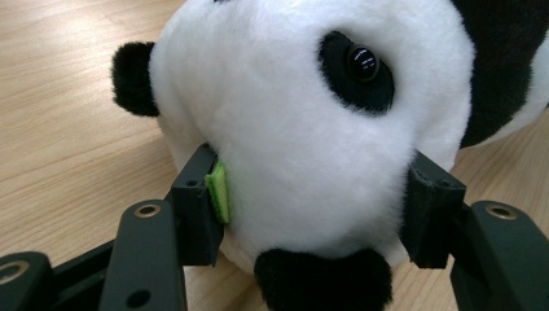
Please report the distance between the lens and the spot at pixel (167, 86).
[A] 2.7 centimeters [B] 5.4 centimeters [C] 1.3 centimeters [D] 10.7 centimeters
[D]
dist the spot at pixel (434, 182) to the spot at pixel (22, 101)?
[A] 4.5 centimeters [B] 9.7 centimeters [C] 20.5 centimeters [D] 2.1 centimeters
[C]
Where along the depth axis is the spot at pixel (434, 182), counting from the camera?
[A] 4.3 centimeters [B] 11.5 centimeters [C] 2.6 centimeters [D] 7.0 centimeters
[D]
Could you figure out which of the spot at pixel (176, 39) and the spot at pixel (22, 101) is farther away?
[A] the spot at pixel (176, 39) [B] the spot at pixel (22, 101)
[B]
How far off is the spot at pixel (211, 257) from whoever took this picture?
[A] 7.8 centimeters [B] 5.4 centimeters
[A]
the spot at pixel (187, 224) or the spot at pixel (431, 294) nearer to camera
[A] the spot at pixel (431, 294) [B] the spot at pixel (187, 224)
[B]
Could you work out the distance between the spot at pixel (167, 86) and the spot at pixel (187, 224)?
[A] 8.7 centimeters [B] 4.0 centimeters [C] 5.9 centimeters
[C]
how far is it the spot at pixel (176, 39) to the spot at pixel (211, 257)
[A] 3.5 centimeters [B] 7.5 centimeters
[B]
